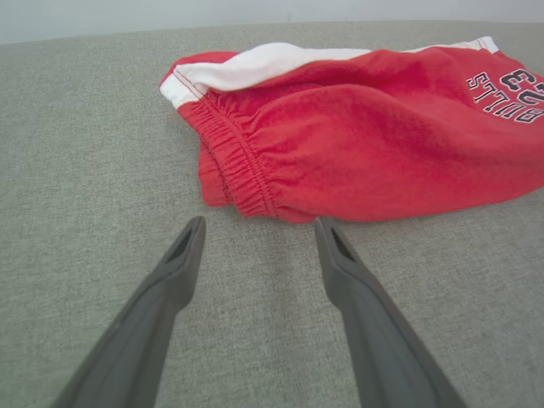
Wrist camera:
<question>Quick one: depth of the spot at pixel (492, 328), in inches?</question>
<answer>roughly 5.7 in</answer>
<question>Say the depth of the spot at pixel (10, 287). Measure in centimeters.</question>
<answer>roughly 12.5 cm</answer>
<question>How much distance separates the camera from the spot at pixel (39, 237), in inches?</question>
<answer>roughly 5.4 in</answer>
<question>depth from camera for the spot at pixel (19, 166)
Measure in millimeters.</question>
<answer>roughly 156 mm</answer>
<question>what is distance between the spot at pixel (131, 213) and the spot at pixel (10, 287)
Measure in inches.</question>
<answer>roughly 2.6 in</answer>
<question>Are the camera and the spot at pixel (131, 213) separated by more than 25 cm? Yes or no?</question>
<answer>no</answer>
